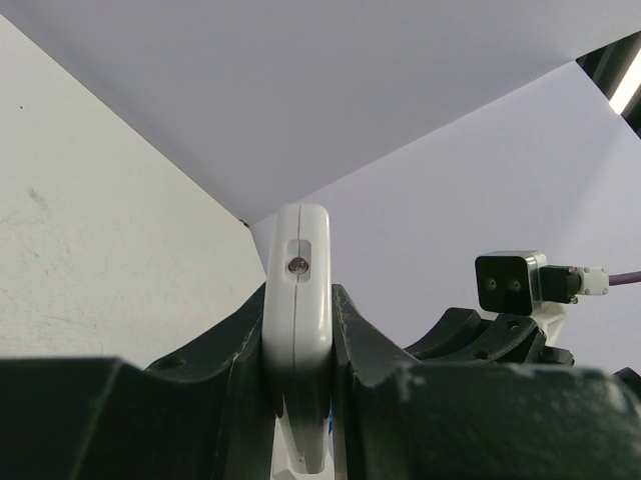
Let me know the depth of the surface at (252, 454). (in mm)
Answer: The range from the camera to the surface at (252, 454) is 68 mm.
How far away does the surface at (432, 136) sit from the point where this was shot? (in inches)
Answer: The depth of the surface at (432, 136) is 39.4 in.
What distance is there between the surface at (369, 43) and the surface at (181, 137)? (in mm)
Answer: Between the surface at (369, 43) and the surface at (181, 137), the distance is 395 mm.
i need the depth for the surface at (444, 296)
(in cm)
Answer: Measured from the camera, the surface at (444, 296) is 85.3 cm away.
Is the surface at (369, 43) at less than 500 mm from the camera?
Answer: no
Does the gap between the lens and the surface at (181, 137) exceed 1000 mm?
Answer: no
